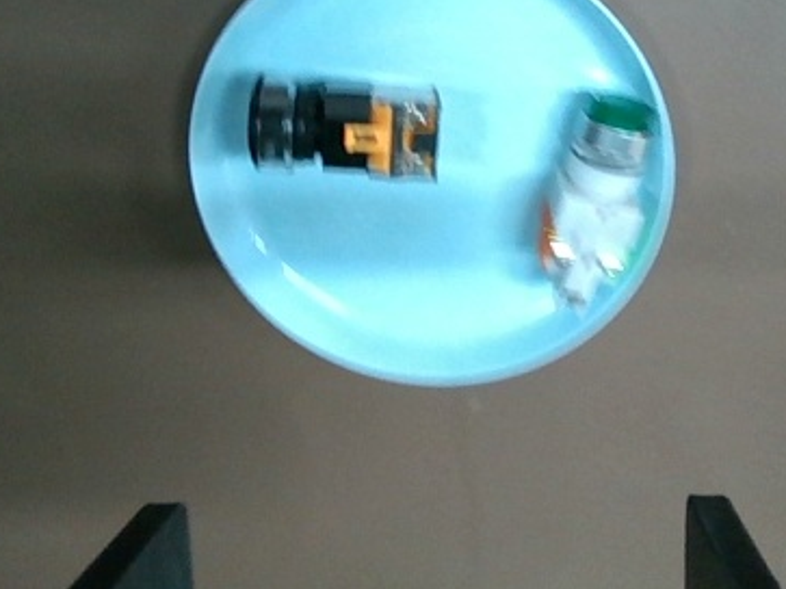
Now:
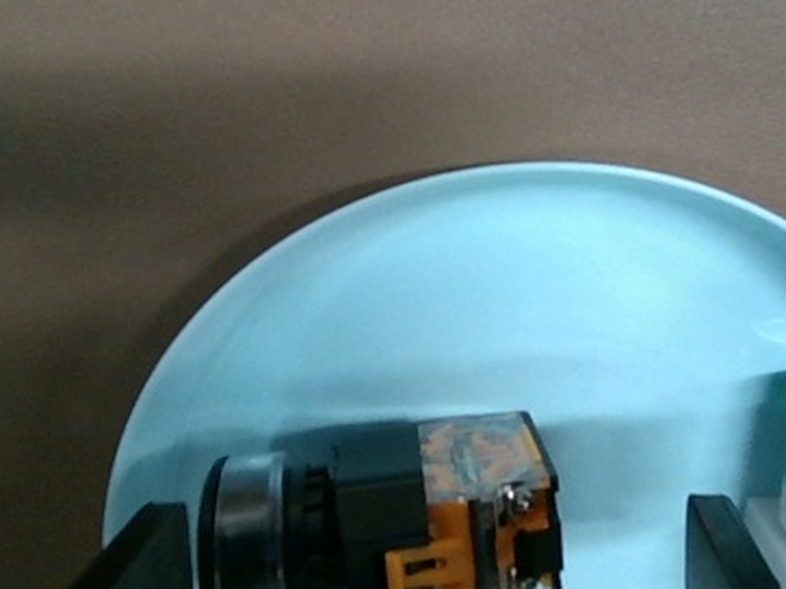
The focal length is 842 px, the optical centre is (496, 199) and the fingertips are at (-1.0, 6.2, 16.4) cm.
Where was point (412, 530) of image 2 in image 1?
[361, 117]
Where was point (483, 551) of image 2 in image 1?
[396, 136]
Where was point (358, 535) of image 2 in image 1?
[332, 116]
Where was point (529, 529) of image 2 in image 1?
[423, 134]
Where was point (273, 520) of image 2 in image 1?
[289, 107]
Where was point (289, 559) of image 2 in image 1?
[295, 129]
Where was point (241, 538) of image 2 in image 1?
[272, 110]
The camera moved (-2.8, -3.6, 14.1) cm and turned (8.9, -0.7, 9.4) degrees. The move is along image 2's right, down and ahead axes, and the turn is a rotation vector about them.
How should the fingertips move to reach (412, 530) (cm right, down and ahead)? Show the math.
In image 1: (361, 117)
Lens distortion: small
Without the rotation = (361, 117) rotated by (-8.9, 0.7, -9.4) degrees = (371, 270)
Parallax in y = 270 - 530 = -260 px
Pixels from centre = 270 - 199 = 71 px
Depth = (focal length × move down - pixels from centre × move ahead) / parallax = (842 × (-3.6) - 71 × 14.1) / (-260) = (-3031.2 - 1001.1) / (-260) = -4032.3 / (-260) = 15.5 cm
Right of the camera = (x - centre x) × depth / focal length = (412 - 496) × 15.5 / 842 = -1.5 cm
Down from the camera = (y - centre y) × depth / focal length = (530 - 199) × 15.5 / 842 = 6.1 cm
From the fingertips = (right, down, depth) - fingertips = (-1.5, 6.1, 15.5) - (-1.0, 6.2, 16.4) = (-0.5, -0.1, -0.9) cm
Is that point where the fingertips would close? yes
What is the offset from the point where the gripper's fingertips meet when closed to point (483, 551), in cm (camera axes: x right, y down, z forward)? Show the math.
In image 1: (396, 136)
Lens distortion: small
Without the rotation = (396, 136) rotated by (-8.9, 0.7, -9.4) degrees = (408, 283)
Parallax in y = 283 - 551 = -268 px
Pixels from centre = 283 - 199 = 84 px
Depth = (focal length × move down - pixels from centre × move ahead) / parallax = (842 × (-3.6) - 84 × 14.1) / (-268) = (-3031.2 - 1184.4) / (-268) = -4215.6 / (-268) = 15.7 cm
Right of the camera = (x - centre x) × depth / focal length = (483 - 496) × 15.7 / 842 = -0.2 cm
Down from the camera = (y - centre y) × depth / focal length = (551 - 199) × 15.7 / 842 = 6.6 cm
From the fingertips = (right, down, depth) - fingertips = (-0.2, 6.6, 15.7) - (-1.0, 6.2, 16.4) = (0.8, 0.4, -0.7) cm
Is that point where the fingertips would close? yes
